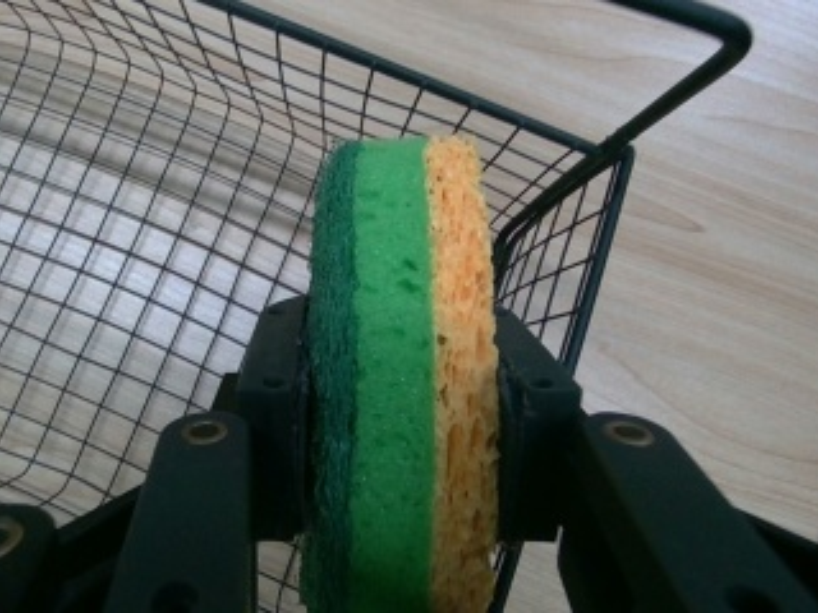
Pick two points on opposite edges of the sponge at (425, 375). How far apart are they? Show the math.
Actual span ≈ 2.4 cm
Edges: (314, 373), (493, 377)
Apparent span = √((493 − 314)² + (377 − 373)²) = 179 px
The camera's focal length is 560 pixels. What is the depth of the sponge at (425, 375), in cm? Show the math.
Distance from the camera = focal length × actual span ÷ apparent span = 560 × 2.4 ÷ 179 = 7.5 cm
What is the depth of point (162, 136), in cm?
20.4
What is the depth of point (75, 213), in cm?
19.7
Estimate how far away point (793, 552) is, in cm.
6.2
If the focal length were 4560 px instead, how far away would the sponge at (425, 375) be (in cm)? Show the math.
Distance from the camera = focal length × actual span ÷ apparent span = 4560 × 2.4 ÷ 179 = 61.1 cm
